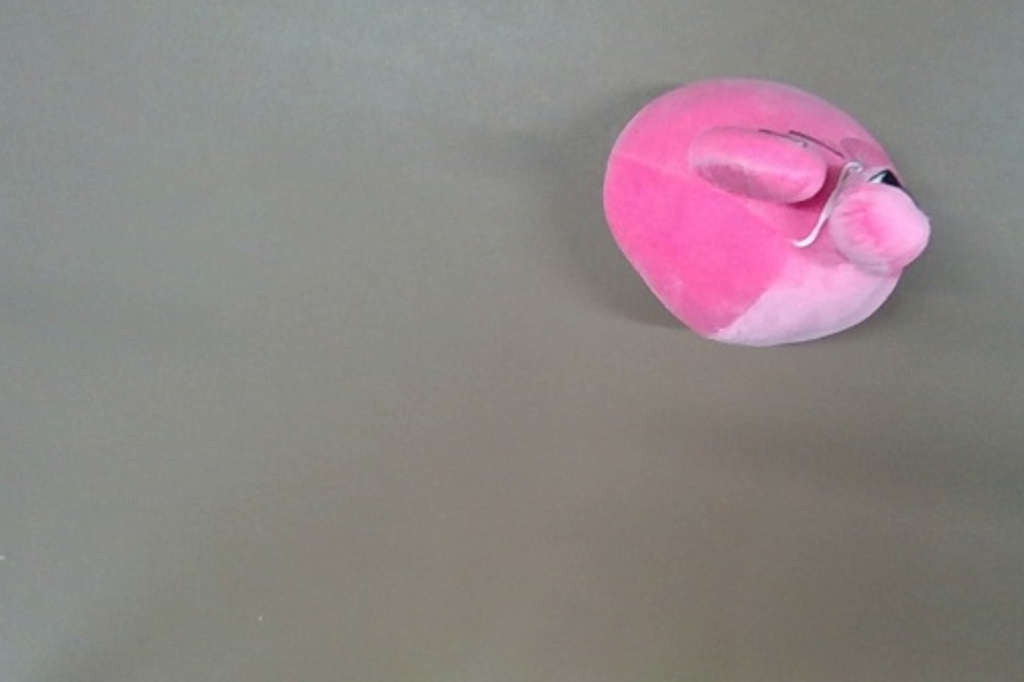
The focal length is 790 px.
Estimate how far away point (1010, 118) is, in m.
0.498
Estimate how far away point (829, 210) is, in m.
0.372
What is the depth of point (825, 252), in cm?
39.3
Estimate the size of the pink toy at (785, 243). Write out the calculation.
Actual size: about 16.5 cm
Opposite edges: (671, 94), (849, 326)
Size in pixels = sqrt((849 - 671)^2 + (326 - 94)^2) = 292 px
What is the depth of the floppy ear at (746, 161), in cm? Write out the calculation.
Actual size: about 6.3 cm
Opposite edges: (689, 150), (826, 178)
Size in pixels = sqrt((826 - 689)^2 + (178 - 150)^2) = 140 px
Depth = focal length * actual size / size in pixels = 790 * 6.3 / 140 = 35.5 cm
